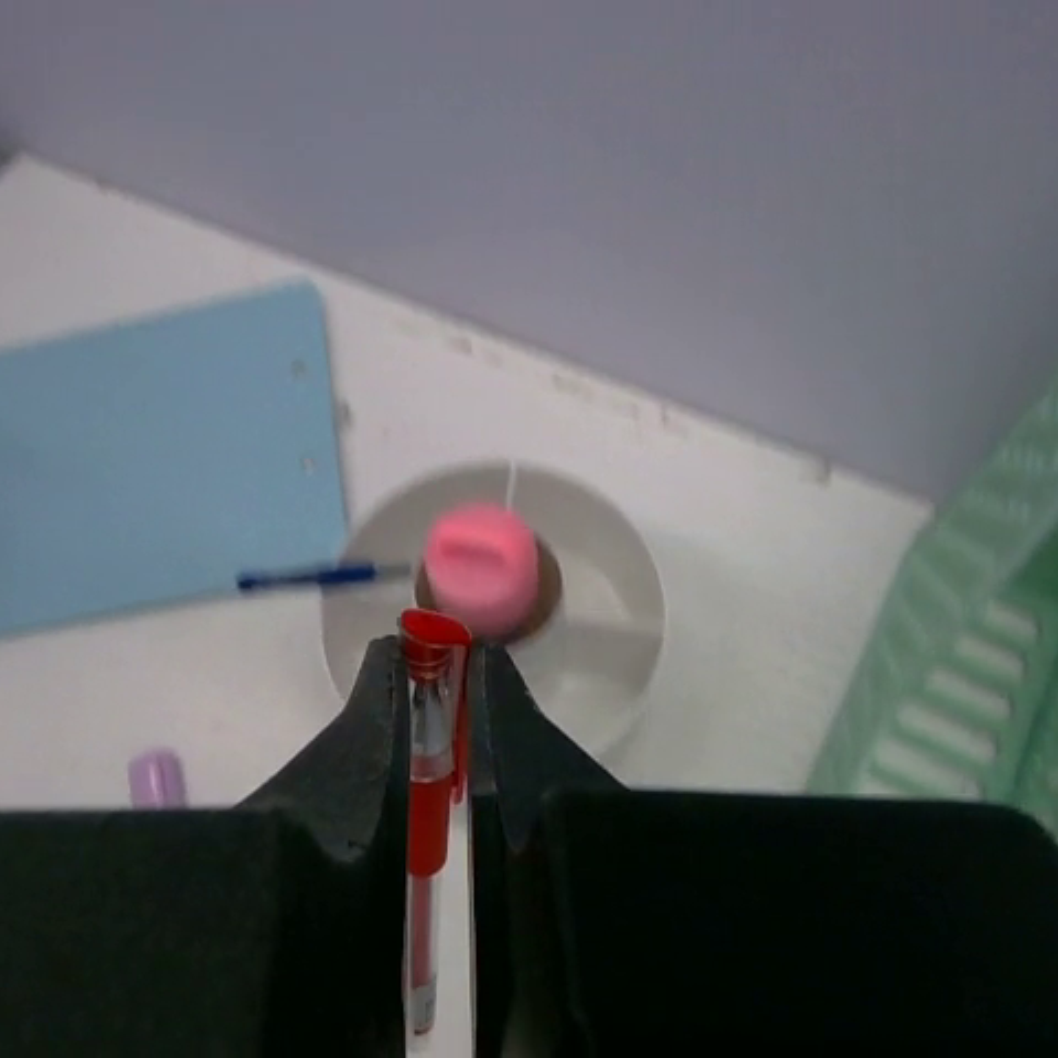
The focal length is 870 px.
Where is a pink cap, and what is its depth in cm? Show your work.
Position in the image: (483, 552)
Opposite edges: (426, 571), (536, 571)
Size in the image = 536 - 426 = 110 px
Actual size: about 4.0 cm
Distance from the camera = focal length * actual size / size in the image = 870 * 4.0 / 110 = 31.6 cm
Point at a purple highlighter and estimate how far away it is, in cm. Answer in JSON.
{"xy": [155, 772], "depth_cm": 43.3}
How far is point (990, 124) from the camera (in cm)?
30.9
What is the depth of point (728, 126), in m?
0.36
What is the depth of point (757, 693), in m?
0.43
